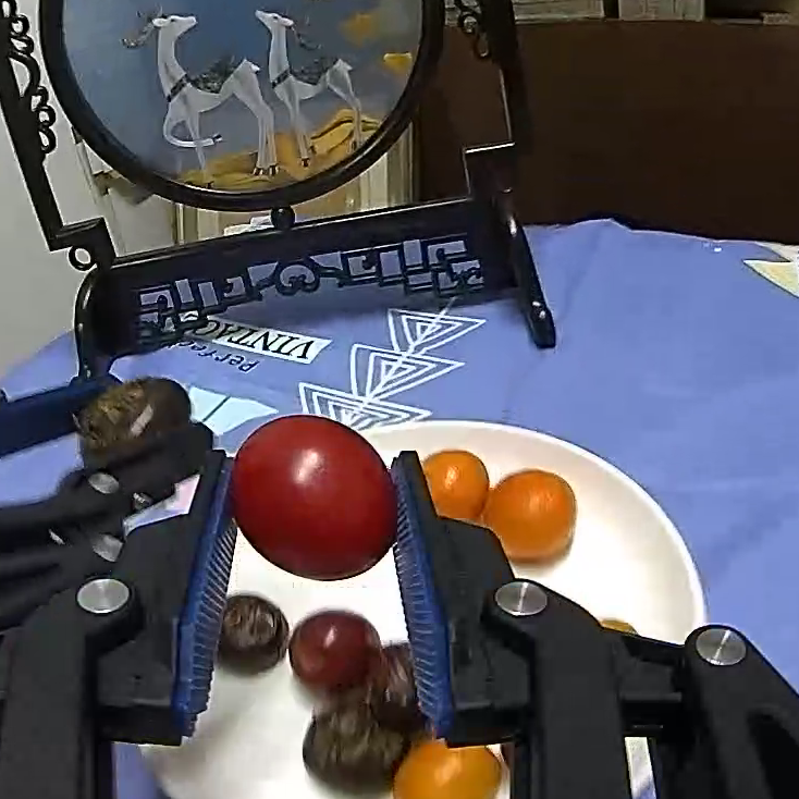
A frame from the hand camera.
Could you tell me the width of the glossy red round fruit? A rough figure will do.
around 0.03 m
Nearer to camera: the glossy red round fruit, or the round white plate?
the glossy red round fruit
